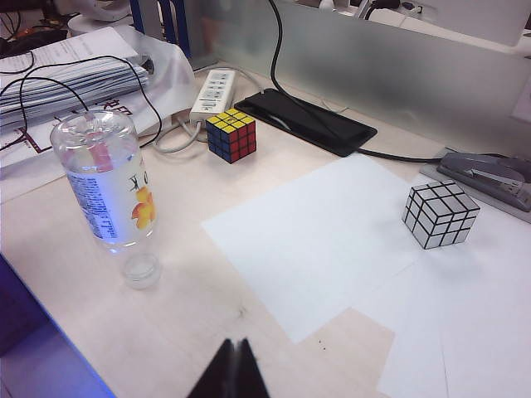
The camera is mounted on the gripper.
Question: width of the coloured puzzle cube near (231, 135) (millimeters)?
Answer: Close to 87 millimeters.

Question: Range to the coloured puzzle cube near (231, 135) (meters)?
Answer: That's 0.581 meters.

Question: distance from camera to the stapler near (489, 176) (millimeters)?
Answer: It's roughly 540 millimeters from the lens.

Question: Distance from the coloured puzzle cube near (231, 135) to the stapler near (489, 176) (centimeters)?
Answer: Roughly 38.1 centimeters.

